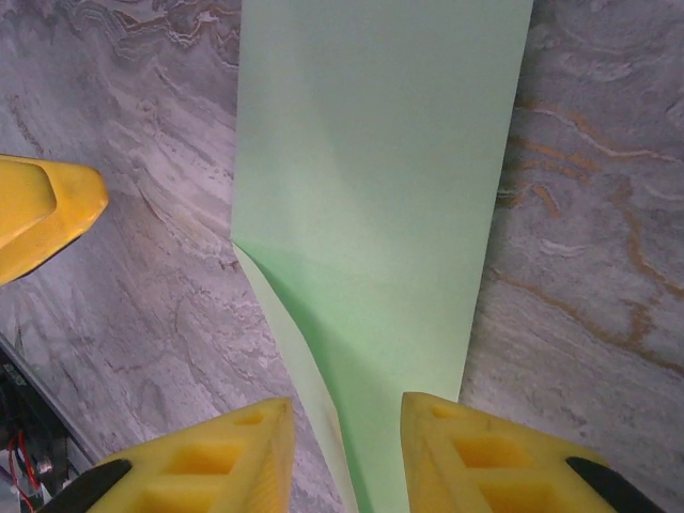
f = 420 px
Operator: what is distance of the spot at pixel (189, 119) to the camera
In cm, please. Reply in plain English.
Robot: 16.5 centimeters.
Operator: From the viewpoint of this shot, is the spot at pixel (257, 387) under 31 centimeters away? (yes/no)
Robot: yes
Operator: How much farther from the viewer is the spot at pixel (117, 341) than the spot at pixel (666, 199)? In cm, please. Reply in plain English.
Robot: My estimate is 16.1 centimeters.
